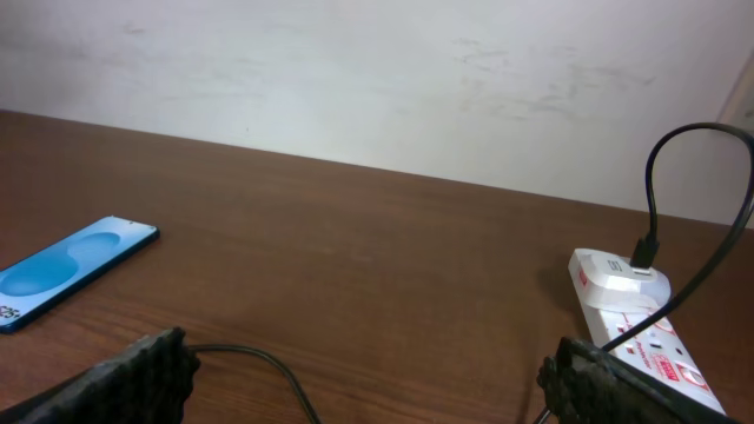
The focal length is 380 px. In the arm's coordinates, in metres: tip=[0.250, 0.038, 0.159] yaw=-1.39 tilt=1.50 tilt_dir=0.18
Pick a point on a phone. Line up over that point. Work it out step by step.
Phone: pixel (61, 269)
Where the gripper would land: below the picture
Gap right in the picture ≈ -0.281 m
Gap up in the picture ≈ 0.213 m
Picture right, in the arm's axes = (cos(yaw), sin(yaw)) = (cos(-1.39), sin(-1.39)) = (0.180, -0.984)
Picture up, in the arm's axes = (-sin(yaw), cos(yaw)) = (0.984, 0.180)
Move = gap right × picture right + gap up × picture up = -0.281 × (0.180, -0.984) + 0.213 × (0.984, 0.180) = (0.159, 0.315) m
New position = tip + move = (0.250, 0.038) + (0.159, 0.315) = (0.409, 0.353) m
Length of the move = √(0.159² + 0.315²) = 0.353 m
Lined up before the move (within 0.02 m)? 0.353 ≥ 0.02, so no
